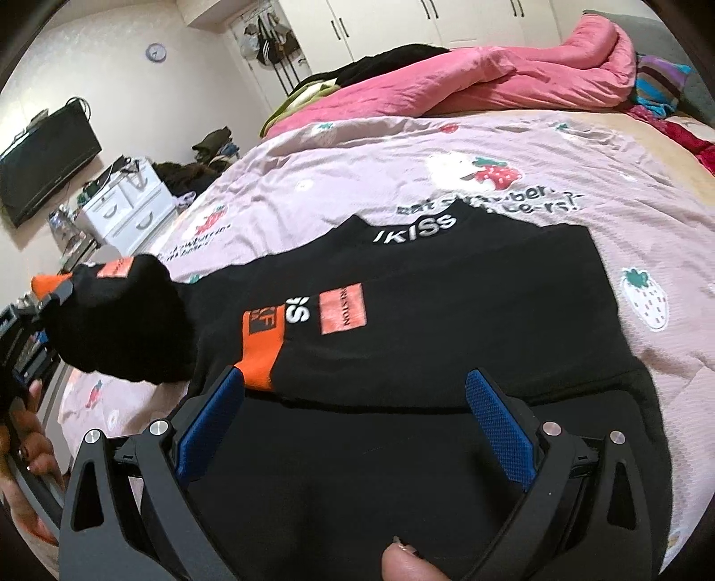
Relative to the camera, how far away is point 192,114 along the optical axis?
1763mm

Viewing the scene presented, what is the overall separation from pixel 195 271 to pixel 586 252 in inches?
20.68

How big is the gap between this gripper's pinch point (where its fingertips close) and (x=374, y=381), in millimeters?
60

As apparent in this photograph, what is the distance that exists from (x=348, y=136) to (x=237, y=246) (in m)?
0.38

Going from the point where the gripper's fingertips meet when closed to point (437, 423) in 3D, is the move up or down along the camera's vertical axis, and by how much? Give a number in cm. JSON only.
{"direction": "down", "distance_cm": 4.4}

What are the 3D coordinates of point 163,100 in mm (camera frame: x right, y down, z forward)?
(-1626, -1631, 1434)

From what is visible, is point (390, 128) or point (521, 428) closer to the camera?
point (521, 428)

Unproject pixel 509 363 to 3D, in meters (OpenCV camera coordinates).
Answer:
(0.103, 0.047, 0.160)

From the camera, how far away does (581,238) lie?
19.3 cm

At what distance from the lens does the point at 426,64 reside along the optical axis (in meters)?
0.58

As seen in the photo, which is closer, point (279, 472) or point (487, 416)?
point (487, 416)

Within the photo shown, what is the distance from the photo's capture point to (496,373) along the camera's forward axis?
158 millimetres

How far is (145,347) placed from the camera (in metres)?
0.19

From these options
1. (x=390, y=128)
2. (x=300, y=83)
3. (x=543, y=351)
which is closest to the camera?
(x=543, y=351)

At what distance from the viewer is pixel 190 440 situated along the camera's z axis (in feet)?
0.20

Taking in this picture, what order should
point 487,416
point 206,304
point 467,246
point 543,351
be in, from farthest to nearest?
point 206,304 → point 467,246 → point 543,351 → point 487,416

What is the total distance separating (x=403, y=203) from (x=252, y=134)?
3.04 metres

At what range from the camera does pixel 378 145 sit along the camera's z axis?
0.53 meters

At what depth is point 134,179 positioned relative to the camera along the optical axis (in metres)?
1.08

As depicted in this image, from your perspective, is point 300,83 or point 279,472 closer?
point 279,472

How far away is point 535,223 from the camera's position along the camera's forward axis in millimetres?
247

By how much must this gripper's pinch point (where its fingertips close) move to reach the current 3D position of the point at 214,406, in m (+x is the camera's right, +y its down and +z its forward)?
(-0.051, 0.003, -0.048)

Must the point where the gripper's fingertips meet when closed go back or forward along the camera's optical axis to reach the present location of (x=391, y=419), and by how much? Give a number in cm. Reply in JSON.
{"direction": "forward", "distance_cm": 3.5}

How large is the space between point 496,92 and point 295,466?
966 millimetres

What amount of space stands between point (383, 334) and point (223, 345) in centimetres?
15.7

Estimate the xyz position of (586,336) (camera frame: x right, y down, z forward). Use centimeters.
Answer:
(16.5, 3.1, 14.3)

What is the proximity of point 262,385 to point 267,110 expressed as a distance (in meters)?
3.54
